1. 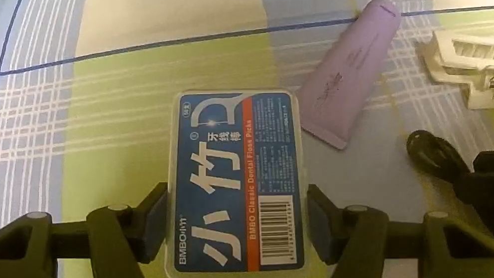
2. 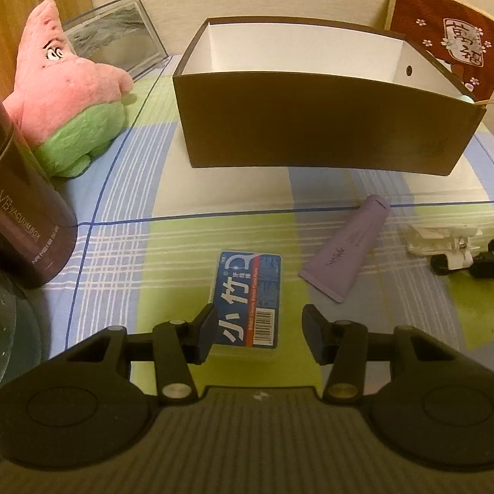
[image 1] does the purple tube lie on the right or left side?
Right.
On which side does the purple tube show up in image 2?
Right.
